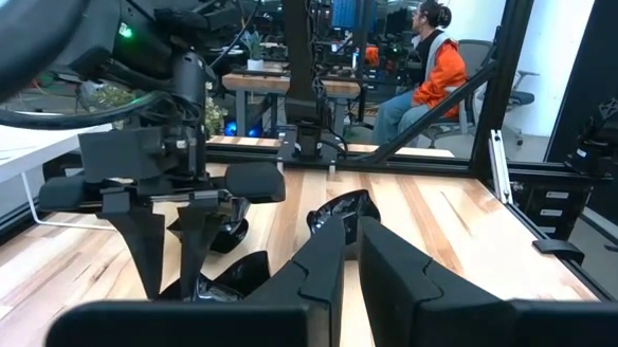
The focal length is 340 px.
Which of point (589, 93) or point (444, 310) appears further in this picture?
point (589, 93)

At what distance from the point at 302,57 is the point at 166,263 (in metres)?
0.396

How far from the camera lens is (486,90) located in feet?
2.121

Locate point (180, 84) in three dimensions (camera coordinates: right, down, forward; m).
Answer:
(-0.103, -0.072, 0.279)

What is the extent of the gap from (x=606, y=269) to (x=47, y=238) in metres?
2.487

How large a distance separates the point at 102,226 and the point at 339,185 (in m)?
0.385

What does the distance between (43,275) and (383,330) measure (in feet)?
1.461

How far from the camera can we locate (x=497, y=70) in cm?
62.1

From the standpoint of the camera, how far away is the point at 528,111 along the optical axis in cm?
360.3

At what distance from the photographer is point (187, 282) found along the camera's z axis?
285mm

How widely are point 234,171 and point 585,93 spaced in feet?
10.911

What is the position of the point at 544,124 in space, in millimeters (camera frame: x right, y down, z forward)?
(2450, -512, 3455)

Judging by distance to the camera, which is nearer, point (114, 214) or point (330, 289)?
point (330, 289)

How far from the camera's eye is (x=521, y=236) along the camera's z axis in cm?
50.2

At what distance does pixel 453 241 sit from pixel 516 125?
3.951 metres

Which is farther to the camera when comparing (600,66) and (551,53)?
(551,53)

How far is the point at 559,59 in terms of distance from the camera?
3261 mm

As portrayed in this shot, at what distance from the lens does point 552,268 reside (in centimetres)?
43.2

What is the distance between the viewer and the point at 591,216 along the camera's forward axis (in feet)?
7.938

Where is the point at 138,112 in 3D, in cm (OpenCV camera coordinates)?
(-12.2, -4.4, 24.9)

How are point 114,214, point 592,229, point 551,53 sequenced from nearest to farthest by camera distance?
point 114,214, point 592,229, point 551,53

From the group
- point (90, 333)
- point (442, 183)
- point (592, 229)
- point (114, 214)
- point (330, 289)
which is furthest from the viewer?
point (592, 229)

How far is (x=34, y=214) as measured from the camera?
1.582 feet
